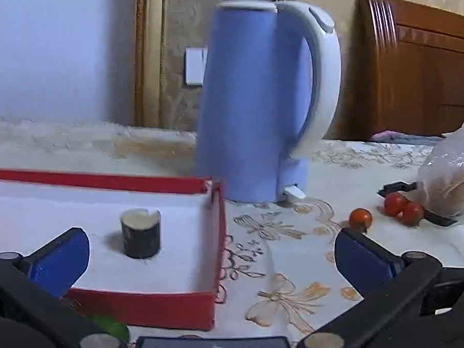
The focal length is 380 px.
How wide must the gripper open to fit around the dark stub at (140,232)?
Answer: The real width of the dark stub at (140,232) is roughly 3.2 cm.
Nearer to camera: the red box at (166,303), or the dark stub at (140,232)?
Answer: Of the red box at (166,303) and the dark stub at (140,232), the lower depth value goes to the red box.
